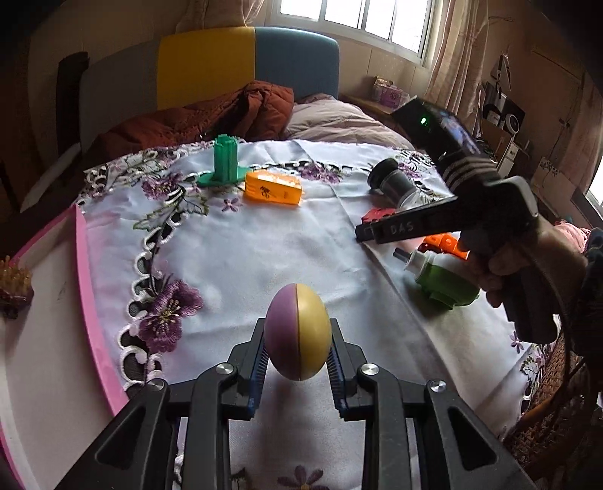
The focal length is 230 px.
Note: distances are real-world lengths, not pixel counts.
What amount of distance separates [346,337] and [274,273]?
78 mm

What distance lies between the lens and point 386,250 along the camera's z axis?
0.770 ft

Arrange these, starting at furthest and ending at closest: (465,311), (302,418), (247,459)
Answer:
(465,311), (302,418), (247,459)

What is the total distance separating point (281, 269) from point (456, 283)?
0.153 meters

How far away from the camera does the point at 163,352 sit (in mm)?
135

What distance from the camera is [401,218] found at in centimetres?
15.2

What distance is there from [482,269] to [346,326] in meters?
0.122

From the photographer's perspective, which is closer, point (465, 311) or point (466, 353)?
point (466, 353)

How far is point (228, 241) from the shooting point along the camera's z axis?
211 millimetres

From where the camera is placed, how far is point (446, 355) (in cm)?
15.5

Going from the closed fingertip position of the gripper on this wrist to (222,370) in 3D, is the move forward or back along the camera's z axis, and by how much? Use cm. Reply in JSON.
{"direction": "back", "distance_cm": 5.7}

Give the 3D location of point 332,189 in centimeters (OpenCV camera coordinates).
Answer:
(4.9, -10.1, 30.2)

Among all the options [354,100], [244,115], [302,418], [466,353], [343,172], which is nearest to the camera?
[302,418]

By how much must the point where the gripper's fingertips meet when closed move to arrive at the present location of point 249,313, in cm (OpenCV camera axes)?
(-3.4, 0.1, 3.4)

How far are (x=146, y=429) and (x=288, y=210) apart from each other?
0.796 ft

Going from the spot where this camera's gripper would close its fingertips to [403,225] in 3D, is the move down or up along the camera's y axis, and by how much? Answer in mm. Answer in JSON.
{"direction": "up", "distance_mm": 62}

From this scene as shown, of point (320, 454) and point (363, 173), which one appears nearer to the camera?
point (320, 454)

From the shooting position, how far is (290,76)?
0.701m

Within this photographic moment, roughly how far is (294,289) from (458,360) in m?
0.169

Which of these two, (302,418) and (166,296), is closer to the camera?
(302,418)

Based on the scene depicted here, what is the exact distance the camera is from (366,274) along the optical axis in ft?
0.681

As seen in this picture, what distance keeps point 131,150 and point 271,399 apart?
2.112 ft

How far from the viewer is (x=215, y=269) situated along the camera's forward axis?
0.613 feet

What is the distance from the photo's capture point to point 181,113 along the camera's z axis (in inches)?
22.04

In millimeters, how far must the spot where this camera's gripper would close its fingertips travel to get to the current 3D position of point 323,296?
60

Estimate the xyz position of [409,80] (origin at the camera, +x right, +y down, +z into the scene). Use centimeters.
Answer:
(76.4, -123.6, 105.7)

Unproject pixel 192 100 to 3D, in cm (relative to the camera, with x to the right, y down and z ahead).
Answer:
(-38.1, -59.9, 63.3)
